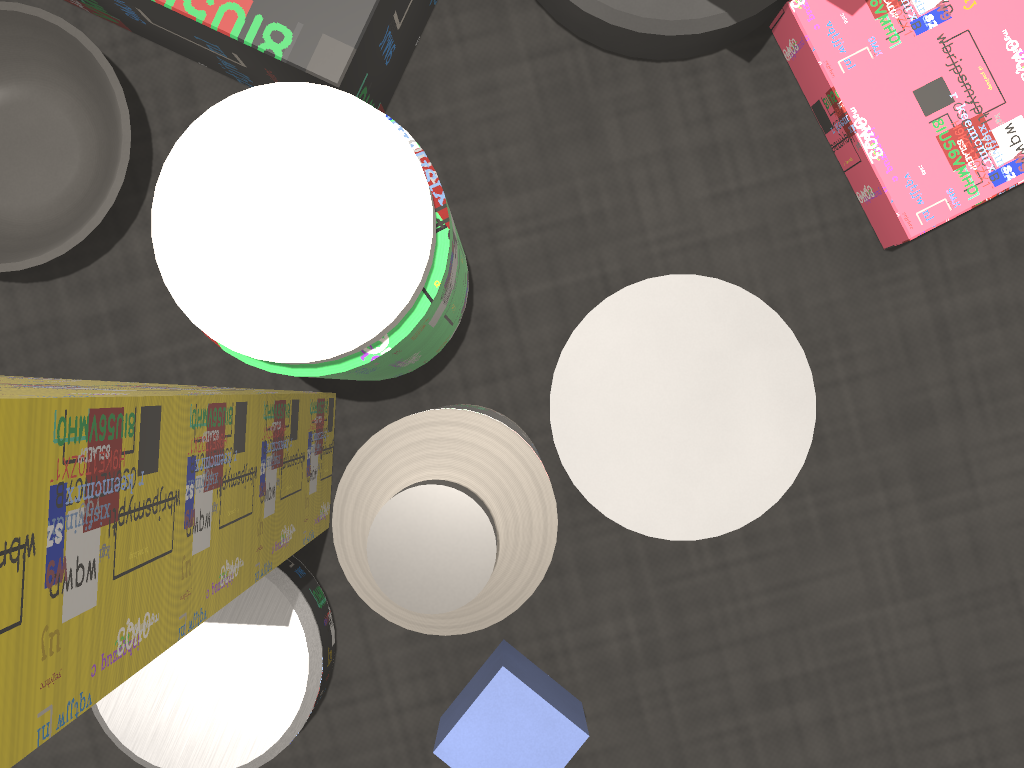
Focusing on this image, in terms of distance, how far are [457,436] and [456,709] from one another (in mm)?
147

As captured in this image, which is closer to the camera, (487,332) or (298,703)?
(298,703)

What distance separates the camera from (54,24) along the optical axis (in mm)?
370

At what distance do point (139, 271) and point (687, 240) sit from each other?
211 millimetres

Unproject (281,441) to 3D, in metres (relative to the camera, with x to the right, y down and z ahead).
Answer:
(-0.068, 0.017, 0.306)

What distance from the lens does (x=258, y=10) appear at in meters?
0.324

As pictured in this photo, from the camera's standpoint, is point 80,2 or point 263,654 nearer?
point 263,654

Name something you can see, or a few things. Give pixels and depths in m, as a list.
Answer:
- bottle (446, 520): 0.239 m
- cube (511, 718): 0.358 m

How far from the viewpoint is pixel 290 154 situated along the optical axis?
0.823 ft

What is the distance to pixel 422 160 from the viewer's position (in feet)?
0.884

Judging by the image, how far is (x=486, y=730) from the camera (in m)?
0.358

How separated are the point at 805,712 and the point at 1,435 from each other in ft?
1.109

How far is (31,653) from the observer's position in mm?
149

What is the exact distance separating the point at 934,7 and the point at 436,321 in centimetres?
21.9

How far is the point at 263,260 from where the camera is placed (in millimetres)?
251

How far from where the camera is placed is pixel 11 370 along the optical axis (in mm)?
397

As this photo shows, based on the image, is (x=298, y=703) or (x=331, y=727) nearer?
(x=298, y=703)

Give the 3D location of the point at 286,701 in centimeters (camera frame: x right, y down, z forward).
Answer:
(-7.9, 11.1, 36.2)
